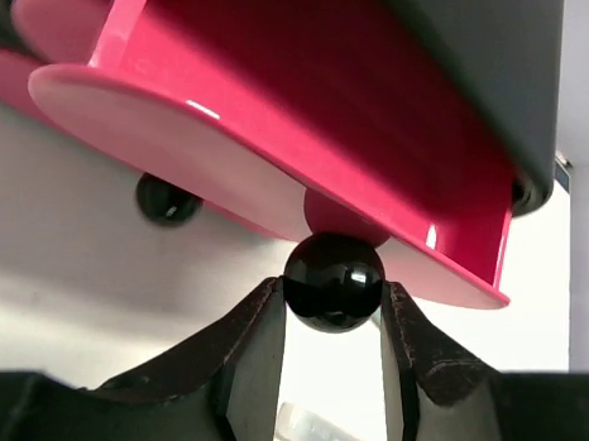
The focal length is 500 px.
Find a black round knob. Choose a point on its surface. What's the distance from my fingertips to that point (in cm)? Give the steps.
Where the fingertips would meet: at (332, 291), depth: about 14.9 cm
Black round knob: at (333, 272), depth: about 13.8 cm
Forward = object depth - fingertip depth = 13.8 - 14.9 = -1.1 cm
Right of the fingertips: about 0.0 cm
Down from the fingertips: about -0.7 cm
Total distance = sqrt(forward^2 + right^2 + down^2) = sqrt((-1.1)^2 + 0.0^2 + (-0.7)^2) = 1.3 cm
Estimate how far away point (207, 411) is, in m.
0.074
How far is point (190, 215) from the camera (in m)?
0.234
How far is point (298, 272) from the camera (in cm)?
14.1
